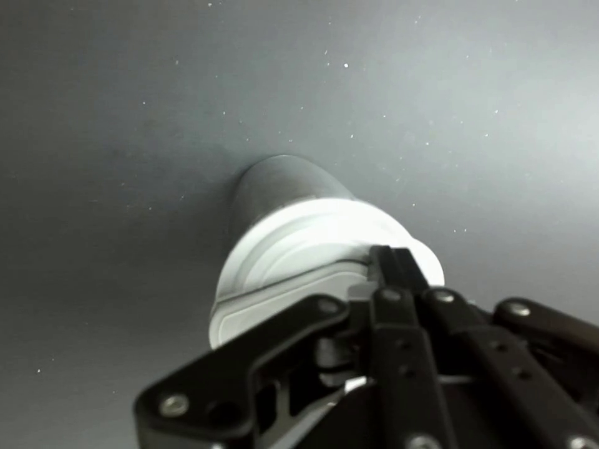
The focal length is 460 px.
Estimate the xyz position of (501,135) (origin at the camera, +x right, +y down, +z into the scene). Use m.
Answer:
(0.185, -0.081, 0.415)

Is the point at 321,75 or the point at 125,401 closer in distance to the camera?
the point at 321,75

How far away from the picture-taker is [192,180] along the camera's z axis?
1.299ft

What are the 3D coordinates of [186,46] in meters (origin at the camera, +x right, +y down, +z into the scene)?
(-0.091, -0.144, 0.372)

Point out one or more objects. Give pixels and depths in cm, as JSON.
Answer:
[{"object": "round lid", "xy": [307, 238], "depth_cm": 17.1}]

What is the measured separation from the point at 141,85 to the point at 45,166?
104 millimetres

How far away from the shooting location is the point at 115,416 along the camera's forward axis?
0.44 meters

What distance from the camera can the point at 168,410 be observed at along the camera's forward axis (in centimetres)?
8.4

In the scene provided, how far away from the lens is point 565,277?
0.46 m

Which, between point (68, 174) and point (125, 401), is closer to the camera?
point (68, 174)

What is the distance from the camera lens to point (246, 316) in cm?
17.0

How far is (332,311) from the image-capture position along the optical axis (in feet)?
0.39

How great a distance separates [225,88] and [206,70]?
0.02 m

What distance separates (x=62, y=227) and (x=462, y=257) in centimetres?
36.2

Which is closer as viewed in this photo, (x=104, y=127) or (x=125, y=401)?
(x=104, y=127)

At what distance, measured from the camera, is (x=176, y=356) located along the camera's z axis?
1.413 ft

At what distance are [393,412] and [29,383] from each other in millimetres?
449

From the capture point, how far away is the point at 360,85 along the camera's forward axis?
39.3 centimetres
